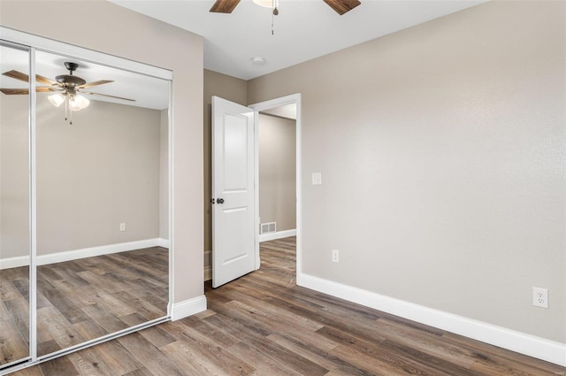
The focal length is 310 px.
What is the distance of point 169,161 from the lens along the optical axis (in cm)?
271

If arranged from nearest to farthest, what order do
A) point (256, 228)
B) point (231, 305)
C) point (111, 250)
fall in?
point (111, 250) < point (231, 305) < point (256, 228)

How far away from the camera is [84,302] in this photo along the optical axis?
2400mm

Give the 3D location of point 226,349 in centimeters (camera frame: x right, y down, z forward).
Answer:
(-40, 115, 225)

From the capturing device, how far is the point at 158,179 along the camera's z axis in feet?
8.79

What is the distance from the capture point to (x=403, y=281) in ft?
9.15

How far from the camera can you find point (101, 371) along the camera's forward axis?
1.96 m

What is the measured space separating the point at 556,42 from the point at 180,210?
3023mm

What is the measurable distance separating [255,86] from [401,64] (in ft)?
6.38

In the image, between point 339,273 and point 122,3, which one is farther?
point 339,273

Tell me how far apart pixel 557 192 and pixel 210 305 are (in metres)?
2.90

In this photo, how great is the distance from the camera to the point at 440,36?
101 inches

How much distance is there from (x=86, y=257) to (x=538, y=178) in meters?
3.30

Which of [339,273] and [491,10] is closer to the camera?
[491,10]

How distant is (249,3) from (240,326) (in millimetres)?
2541

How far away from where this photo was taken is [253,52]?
10.7ft

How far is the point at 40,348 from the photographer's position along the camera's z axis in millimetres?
2102

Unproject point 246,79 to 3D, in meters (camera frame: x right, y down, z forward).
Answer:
(-0.49, -1.44, 4.16)

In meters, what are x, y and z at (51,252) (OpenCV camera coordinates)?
(-1.60, 0.45, 2.18)

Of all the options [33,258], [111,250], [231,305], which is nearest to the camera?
[33,258]

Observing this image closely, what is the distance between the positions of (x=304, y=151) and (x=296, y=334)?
6.20 feet

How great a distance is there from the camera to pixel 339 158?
323cm

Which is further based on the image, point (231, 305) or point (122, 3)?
point (231, 305)
